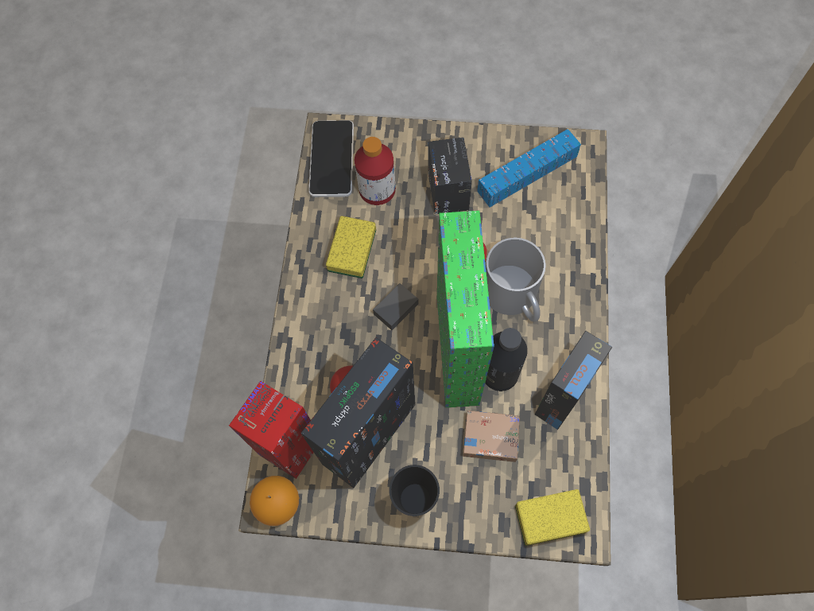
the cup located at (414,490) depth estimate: 1.152 metres
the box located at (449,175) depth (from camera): 1.249 metres
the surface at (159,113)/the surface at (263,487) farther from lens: the surface at (159,113)
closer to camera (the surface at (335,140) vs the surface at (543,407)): the surface at (543,407)
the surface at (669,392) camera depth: 1.835 metres
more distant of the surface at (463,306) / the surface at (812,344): the surface at (812,344)
